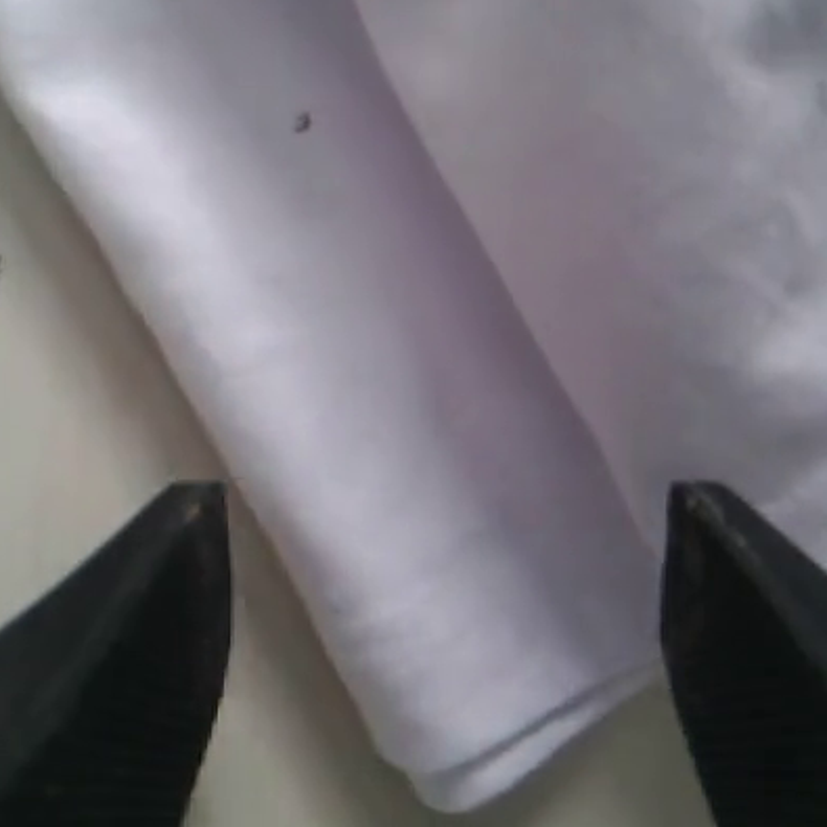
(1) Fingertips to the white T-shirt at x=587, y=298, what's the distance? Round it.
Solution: 4 cm.
